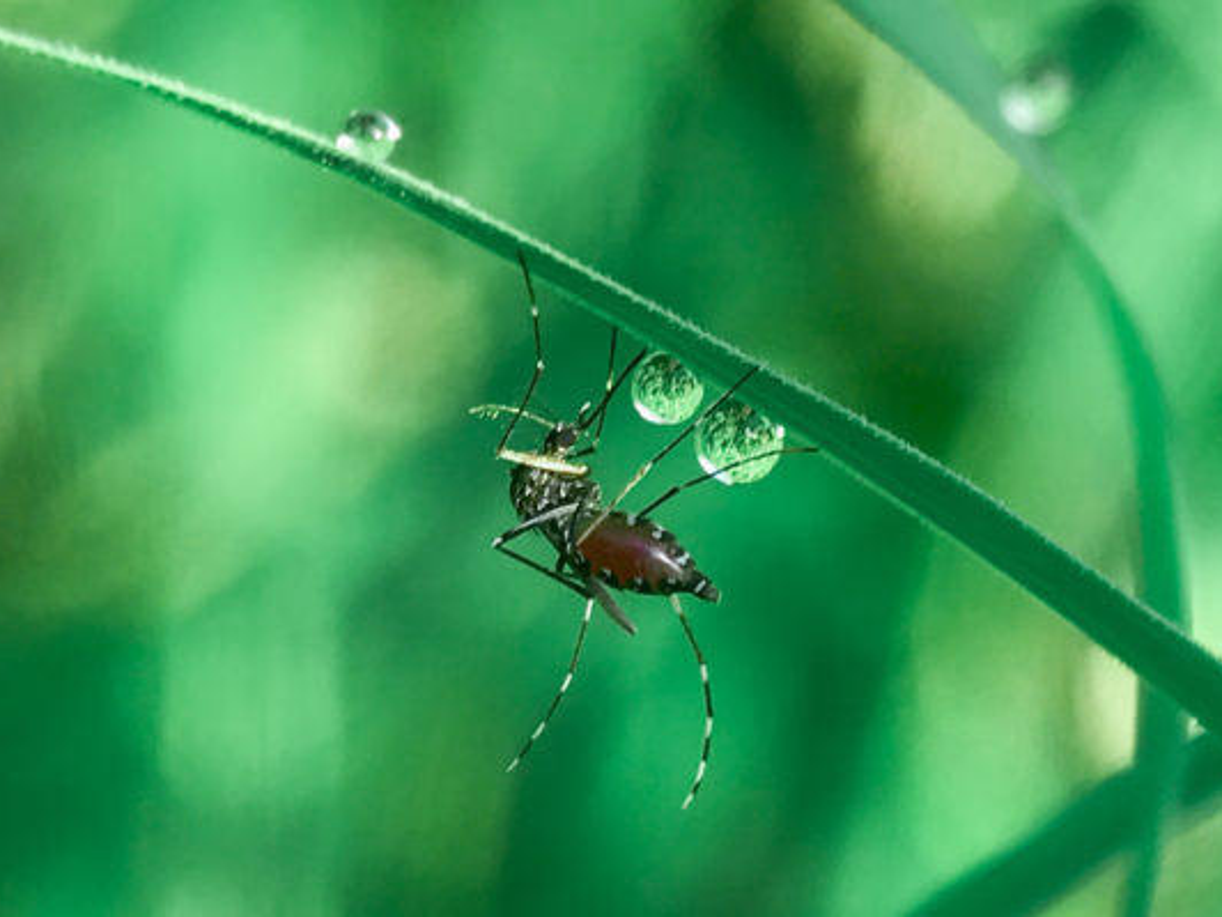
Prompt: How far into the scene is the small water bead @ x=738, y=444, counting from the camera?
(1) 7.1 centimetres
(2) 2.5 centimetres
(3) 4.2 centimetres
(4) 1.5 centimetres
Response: 3

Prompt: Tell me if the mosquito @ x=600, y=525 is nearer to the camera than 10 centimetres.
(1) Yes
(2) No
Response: 1

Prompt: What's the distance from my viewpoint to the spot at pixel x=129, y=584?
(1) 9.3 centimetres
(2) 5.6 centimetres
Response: 2

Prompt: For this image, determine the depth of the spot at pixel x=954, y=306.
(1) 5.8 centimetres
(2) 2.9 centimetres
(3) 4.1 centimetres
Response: 1

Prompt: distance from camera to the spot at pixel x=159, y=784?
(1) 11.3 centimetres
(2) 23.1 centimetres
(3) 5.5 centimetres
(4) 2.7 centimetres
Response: 3

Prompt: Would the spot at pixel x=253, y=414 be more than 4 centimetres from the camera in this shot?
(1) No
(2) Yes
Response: 2

